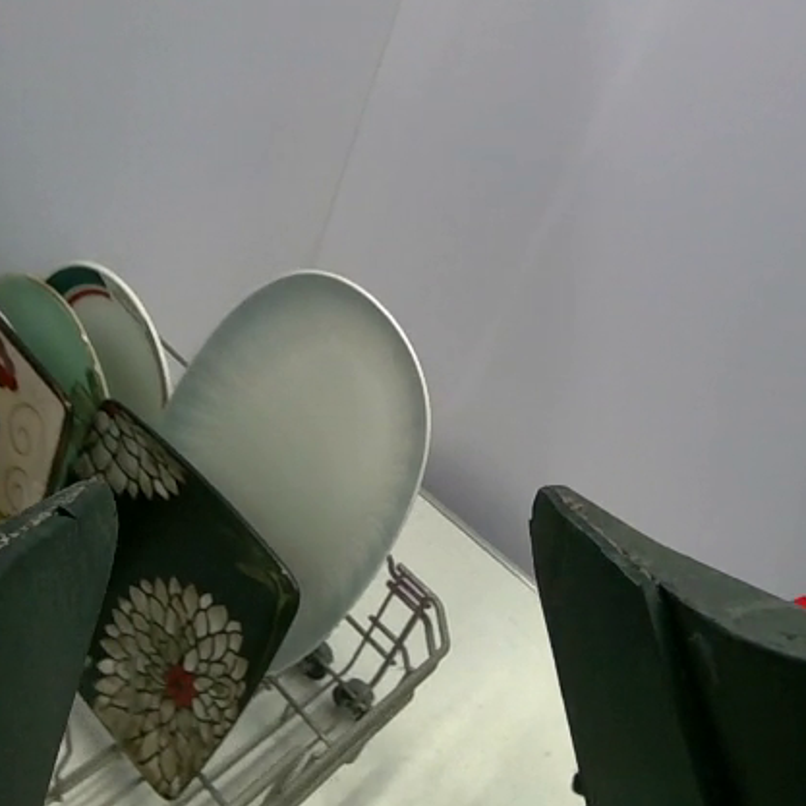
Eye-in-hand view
Prompt: Which side of the photo is the black floral plate near (200,602) not on, right or left?
Response: right

Prompt: Hooking the black floral plate near (200,602) and towing it leftward across the picture would take it which way, toward the centre or away from the centre?
Response: away from the centre

